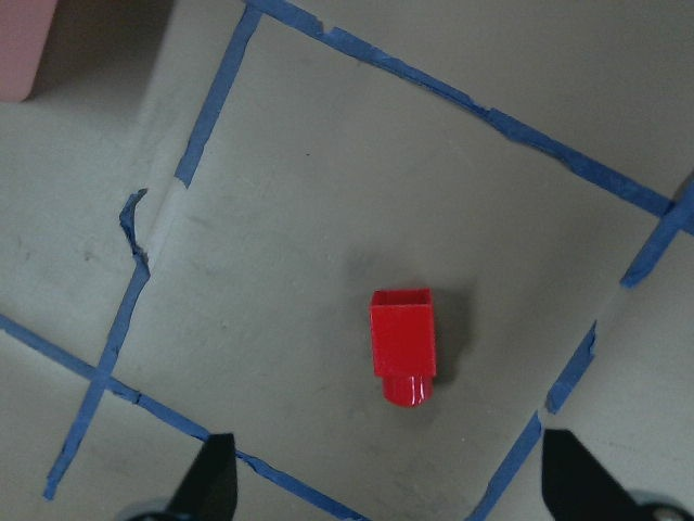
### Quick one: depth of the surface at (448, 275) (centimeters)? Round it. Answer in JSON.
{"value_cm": 27}

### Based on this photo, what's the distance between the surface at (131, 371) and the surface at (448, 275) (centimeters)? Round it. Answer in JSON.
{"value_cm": 20}

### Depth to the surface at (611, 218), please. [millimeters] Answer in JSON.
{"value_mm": 253}

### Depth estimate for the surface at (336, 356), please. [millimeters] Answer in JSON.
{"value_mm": 287}

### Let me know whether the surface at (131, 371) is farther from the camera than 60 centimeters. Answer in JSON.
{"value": false}

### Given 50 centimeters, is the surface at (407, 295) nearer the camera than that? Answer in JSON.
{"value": true}

